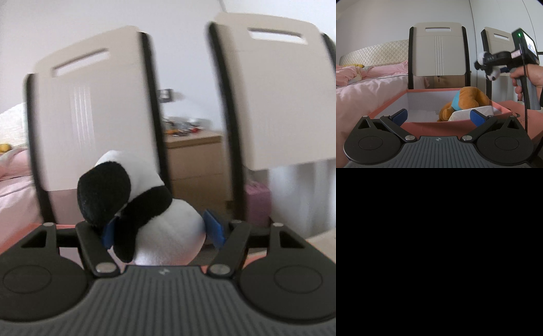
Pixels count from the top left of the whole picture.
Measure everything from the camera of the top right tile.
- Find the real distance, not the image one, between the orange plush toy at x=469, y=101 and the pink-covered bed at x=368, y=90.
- 28.5 cm
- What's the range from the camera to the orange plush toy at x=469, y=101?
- 21.7 cm
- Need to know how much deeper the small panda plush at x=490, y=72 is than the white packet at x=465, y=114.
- 10.4 cm
